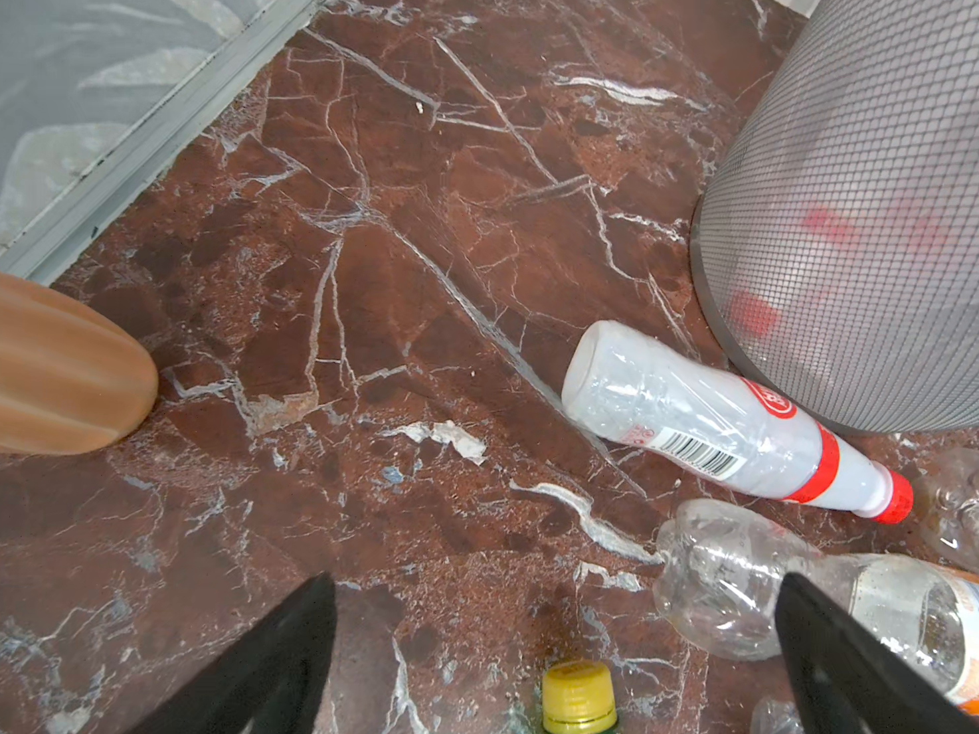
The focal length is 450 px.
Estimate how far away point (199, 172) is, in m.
0.263
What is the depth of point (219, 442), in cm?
22.2
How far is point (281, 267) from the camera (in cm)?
25.5
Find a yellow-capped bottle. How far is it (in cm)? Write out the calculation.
Location: (580, 713)
Edge pixels: (542, 706), (614, 703)
Size in the image = sqrt((614 - 542)**2 + (706 - 703)**2) = 72 px
Physical size ~ 2.9 cm
Depth = focal length * physical size / size in the image = 450 * 2.9 / 72 = 18.1 cm
